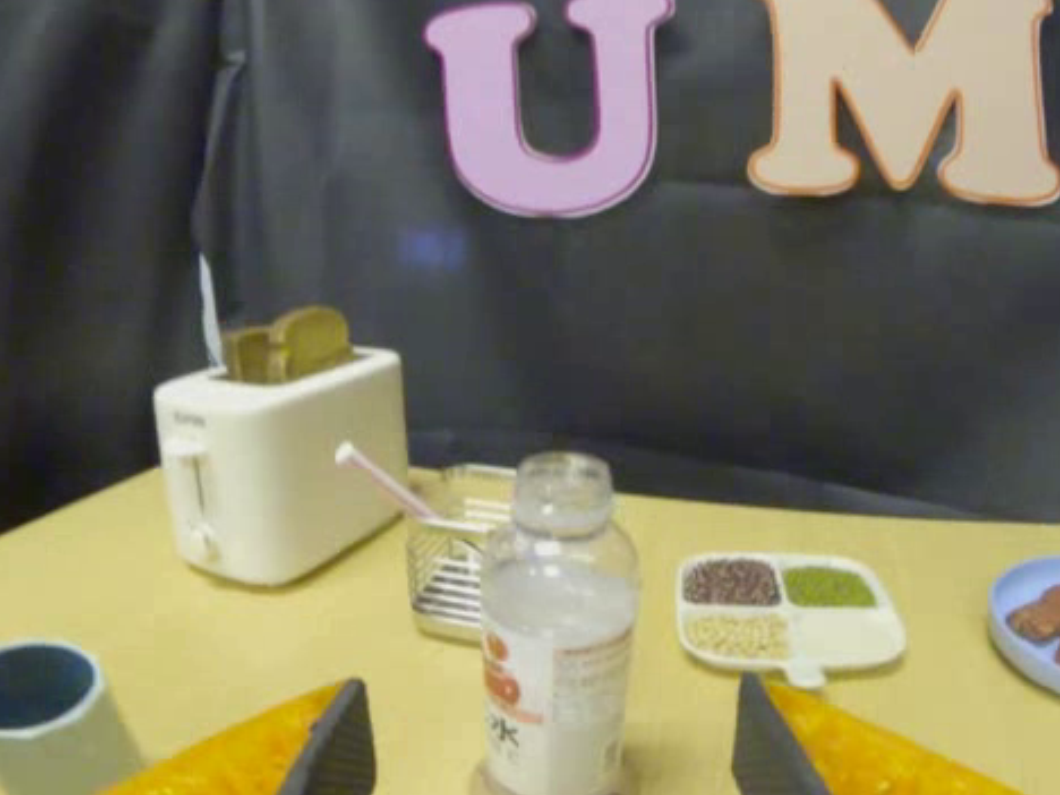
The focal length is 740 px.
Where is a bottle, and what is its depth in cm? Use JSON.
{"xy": [558, 556], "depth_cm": 25.3}
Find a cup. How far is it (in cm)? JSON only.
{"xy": [35, 710], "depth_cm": 23.5}
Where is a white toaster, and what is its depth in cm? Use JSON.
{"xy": [275, 506], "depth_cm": 49.6}
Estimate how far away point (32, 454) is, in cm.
74.2
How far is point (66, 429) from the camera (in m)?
0.79
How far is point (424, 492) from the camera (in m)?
0.68
